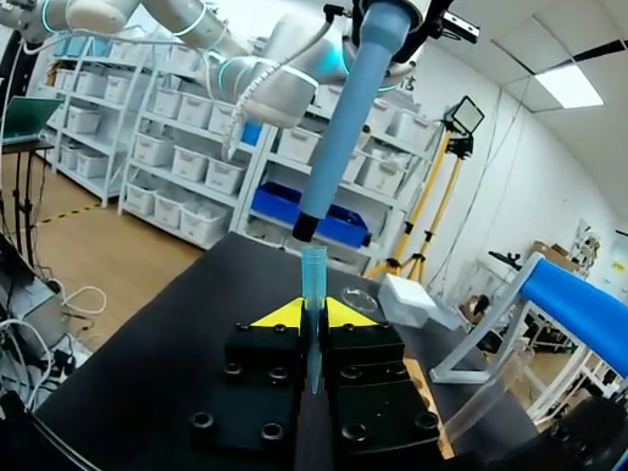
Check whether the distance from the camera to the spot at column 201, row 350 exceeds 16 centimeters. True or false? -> True
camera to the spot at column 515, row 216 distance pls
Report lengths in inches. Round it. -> The depth is 92 inches.
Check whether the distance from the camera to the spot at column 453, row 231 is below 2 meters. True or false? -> False
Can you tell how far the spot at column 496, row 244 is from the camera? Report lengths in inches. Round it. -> Somewhere near 95 inches.
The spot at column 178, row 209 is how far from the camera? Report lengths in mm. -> Its depth is about 1821 millimeters.
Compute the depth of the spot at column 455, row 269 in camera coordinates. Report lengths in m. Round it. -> The depth is 2.49 meters.
